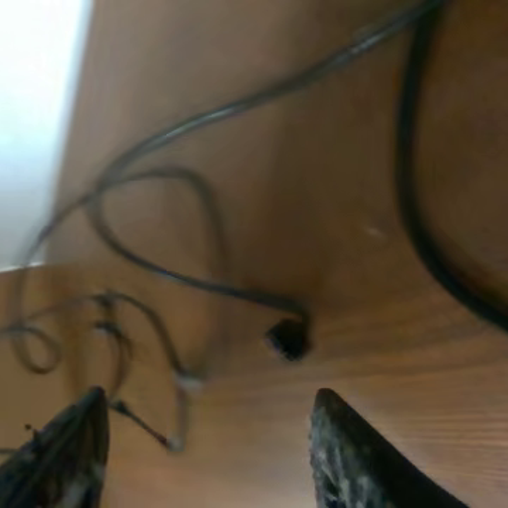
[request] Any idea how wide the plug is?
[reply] 2.5 cm
